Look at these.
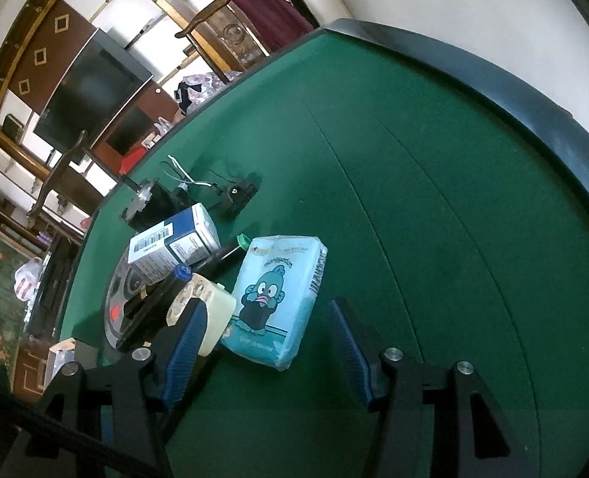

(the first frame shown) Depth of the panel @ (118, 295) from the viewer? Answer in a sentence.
Seen from the camera, the panel @ (118, 295) lies at a depth of 273 millimeters.
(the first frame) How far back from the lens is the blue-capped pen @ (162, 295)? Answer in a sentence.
The range from the camera to the blue-capped pen @ (162, 295) is 166 millimeters.
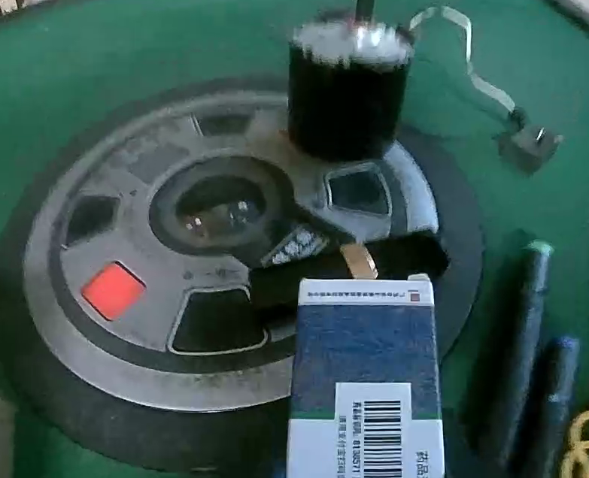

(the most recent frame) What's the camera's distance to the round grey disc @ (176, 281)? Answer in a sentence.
The z-distance from the camera to the round grey disc @ (176, 281) is 174 millimeters.
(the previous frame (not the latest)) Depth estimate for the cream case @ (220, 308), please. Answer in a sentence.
The range from the camera to the cream case @ (220, 308) is 138 millimeters.
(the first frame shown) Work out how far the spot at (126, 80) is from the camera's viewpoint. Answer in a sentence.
The spot at (126, 80) appears at a camera distance of 1374 millimeters.
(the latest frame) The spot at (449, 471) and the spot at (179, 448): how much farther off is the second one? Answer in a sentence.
From the camera, the spot at (179, 448) is more distant than the spot at (449, 471) by 48 millimeters.
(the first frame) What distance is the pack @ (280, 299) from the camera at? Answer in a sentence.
The distance between the lens and the pack @ (280, 299) is 136 millimeters.
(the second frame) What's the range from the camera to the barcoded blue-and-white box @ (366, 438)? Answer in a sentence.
Seen from the camera, the barcoded blue-and-white box @ (366, 438) lies at a depth of 92 millimeters.
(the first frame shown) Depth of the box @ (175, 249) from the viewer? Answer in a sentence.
Relative to the camera, the box @ (175, 249) sits at a depth of 181 millimeters.
